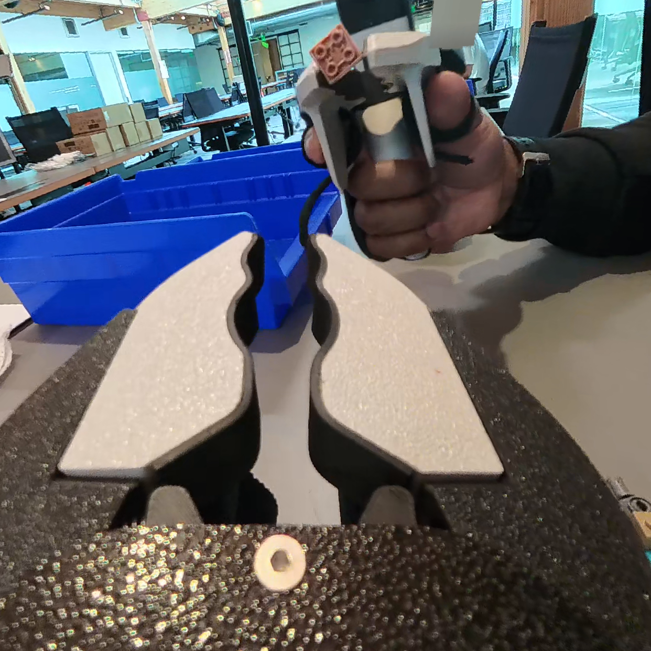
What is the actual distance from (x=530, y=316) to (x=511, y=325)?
17mm

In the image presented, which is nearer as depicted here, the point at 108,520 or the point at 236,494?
the point at 108,520

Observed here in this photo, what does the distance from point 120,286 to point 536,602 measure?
351 mm

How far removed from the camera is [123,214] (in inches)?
20.21

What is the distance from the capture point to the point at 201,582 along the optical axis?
0.050m

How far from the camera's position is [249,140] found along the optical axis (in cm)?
440.5

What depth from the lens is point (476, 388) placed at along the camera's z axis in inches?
3.18

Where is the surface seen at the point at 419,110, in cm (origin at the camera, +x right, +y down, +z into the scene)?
(4.1, -9.7, 18.3)

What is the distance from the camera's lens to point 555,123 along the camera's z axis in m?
0.813

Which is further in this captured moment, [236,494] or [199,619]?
[236,494]

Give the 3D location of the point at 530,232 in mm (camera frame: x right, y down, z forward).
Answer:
(151, -73, 325)

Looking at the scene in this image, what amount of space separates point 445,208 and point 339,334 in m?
0.202

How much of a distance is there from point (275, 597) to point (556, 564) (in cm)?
3.5

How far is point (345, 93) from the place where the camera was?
0.655 feet

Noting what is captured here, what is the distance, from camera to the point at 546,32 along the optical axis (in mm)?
905

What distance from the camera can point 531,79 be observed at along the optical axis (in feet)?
3.199

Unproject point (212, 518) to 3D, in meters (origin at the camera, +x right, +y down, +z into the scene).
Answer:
(-0.052, 0.084, 0.196)

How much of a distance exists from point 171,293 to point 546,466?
7.9 centimetres

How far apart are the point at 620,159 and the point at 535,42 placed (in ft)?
2.963

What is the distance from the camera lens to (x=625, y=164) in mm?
317
